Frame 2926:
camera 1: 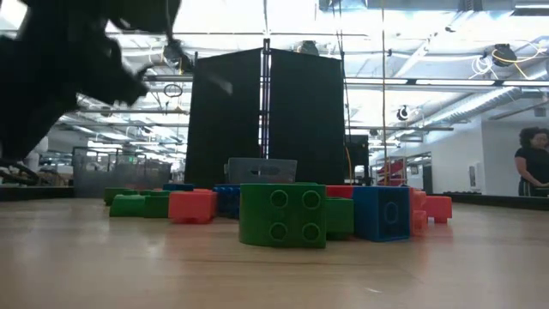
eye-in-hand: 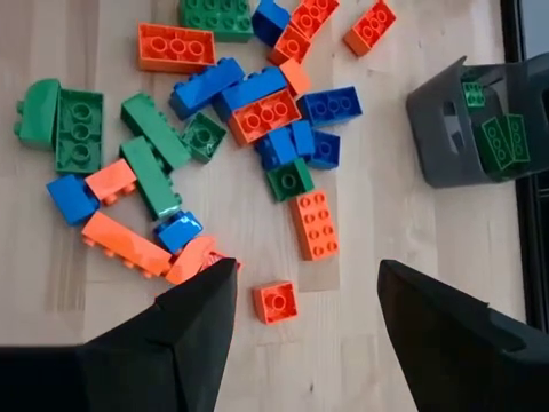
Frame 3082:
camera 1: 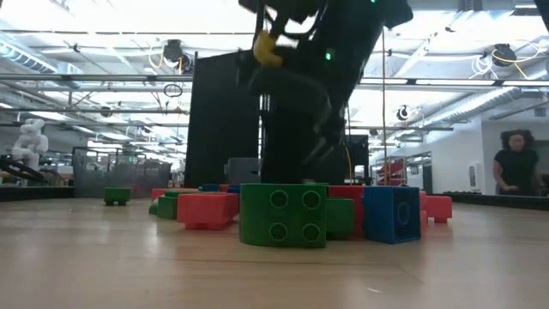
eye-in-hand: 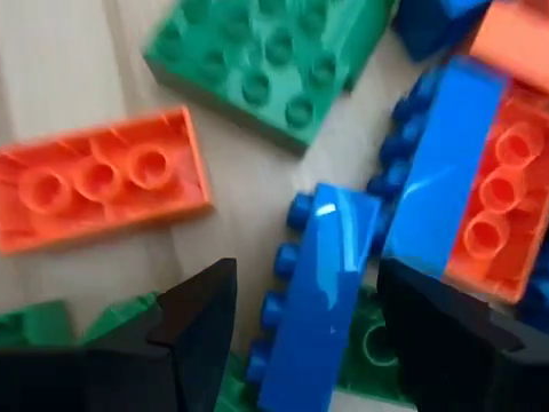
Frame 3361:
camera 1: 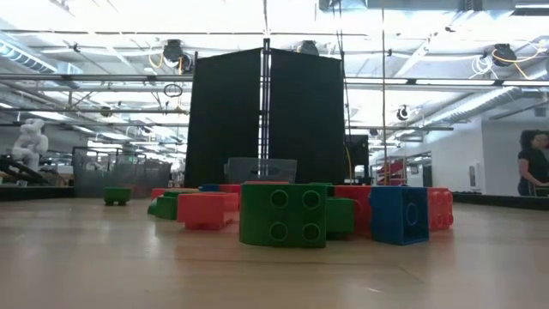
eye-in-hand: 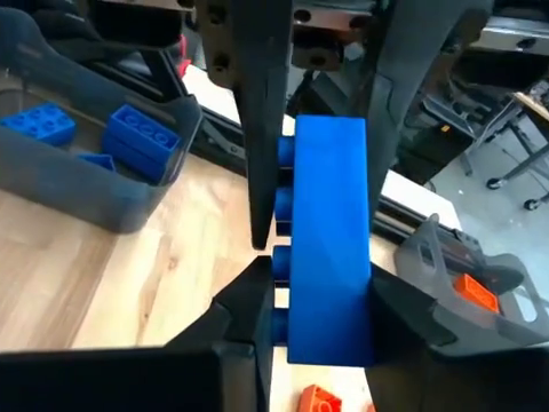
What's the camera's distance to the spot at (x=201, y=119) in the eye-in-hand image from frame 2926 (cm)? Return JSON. {"value_cm": 32.4}
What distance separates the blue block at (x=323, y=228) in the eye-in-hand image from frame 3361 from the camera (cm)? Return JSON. {"value_cm": 9.7}
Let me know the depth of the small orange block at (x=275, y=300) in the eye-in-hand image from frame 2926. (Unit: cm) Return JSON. {"value_cm": 33.6}
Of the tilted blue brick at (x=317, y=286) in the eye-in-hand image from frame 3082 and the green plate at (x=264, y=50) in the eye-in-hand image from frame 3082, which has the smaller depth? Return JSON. {"value": "tilted blue brick"}
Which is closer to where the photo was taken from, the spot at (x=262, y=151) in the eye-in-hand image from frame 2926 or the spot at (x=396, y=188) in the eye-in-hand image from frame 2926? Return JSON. {"value": "spot at (x=262, y=151) in the eye-in-hand image from frame 2926"}
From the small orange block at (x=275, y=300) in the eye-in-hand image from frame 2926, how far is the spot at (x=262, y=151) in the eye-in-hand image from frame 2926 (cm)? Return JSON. {"value_cm": 13.8}
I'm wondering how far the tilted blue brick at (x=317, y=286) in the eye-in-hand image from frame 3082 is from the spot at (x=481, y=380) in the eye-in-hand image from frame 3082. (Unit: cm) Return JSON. {"value_cm": 4.7}
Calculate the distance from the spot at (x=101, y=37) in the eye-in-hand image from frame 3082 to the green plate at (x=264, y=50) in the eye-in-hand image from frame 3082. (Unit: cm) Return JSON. {"value_cm": 6.7}
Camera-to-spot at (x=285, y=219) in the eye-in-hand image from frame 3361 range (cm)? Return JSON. {"value_cm": 10.3}
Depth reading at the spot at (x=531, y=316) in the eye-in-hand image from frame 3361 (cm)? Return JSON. {"value_cm": 50.7}
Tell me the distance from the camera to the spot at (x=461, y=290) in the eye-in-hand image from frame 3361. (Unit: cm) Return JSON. {"value_cm": 52.1}
